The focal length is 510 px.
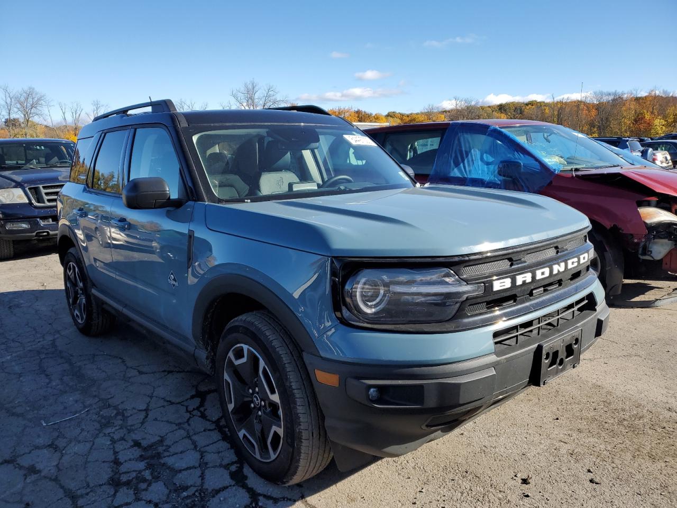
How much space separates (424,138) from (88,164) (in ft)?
12.3

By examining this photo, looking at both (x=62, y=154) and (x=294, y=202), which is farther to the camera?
(x=62, y=154)

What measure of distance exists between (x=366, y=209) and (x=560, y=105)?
12.1 meters

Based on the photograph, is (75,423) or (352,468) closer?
(352,468)

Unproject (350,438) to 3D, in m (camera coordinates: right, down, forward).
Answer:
(0.05, 0.74, 2.02)

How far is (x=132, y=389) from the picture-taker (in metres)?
3.60

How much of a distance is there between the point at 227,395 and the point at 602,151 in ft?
16.6

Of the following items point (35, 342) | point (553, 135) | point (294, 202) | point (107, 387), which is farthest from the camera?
point (553, 135)

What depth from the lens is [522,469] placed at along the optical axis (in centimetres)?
253

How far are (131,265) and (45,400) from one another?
1110mm

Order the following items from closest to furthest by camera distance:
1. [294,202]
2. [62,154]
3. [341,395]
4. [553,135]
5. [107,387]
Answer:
[341,395] < [294,202] < [107,387] < [553,135] < [62,154]

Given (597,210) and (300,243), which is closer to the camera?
(300,243)

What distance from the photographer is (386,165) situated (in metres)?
3.68

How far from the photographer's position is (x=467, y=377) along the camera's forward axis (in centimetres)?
190

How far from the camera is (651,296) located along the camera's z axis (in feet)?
17.1

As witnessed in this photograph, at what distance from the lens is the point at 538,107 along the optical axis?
44.4 metres

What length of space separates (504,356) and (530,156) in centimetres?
366

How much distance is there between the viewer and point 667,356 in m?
3.84

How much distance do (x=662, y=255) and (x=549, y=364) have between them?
292 cm

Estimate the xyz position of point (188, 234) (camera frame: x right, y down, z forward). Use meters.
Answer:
(-0.82, -0.11, 2.77)

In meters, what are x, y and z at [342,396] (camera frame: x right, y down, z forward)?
(0.02, 0.55, 1.96)

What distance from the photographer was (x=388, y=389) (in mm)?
1897

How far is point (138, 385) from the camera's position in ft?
12.0
